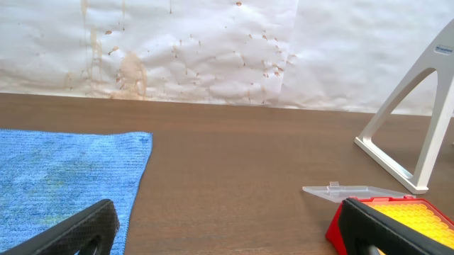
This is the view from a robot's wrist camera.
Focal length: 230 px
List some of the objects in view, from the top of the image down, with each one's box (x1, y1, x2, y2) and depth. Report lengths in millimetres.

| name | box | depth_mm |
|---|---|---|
| white plastic stand | [355, 20, 454, 194] | 363 |
| blue towel | [0, 130, 153, 254] | 321 |

